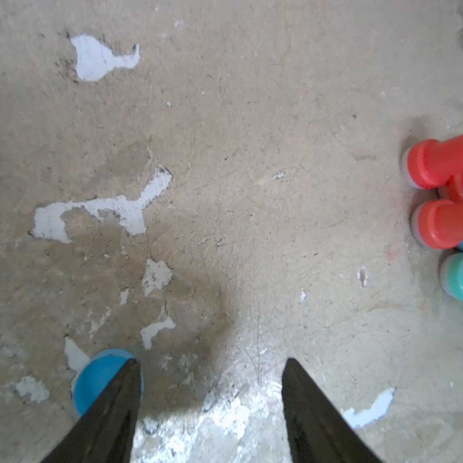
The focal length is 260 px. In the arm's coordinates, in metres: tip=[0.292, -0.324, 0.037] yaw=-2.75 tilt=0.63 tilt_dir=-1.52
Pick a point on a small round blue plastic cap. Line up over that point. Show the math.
Small round blue plastic cap: at (110, 359)
Going straight down, the gripper lands at: (200, 350)
Offset right in the picture ≈ -0.038 m
Offset up in the picture ≈ 0.002 m
Picture right, in the arm's axes = (cos(yaw), sin(yaw)) = (cos(-2.75), sin(-2.75)) = (-0.924, -0.382)
Picture up, in the arm's axes = (-sin(yaw), cos(yaw)) = (0.382, -0.924)
Move = offset right · picture right + offset up · picture up = -0.038 · (-0.924, -0.382) + 0.002 · (0.382, -0.924) = (0.036, 0.013) m
New position = tip + move = (0.292, -0.324) + (0.036, 0.013) = (0.328, -0.311) m
Distance to move = √(0.036² + 0.013²) = 0.038 m
Lined up to begin with (within 0.02 m)? 0.038 ≥ 0.02, so no
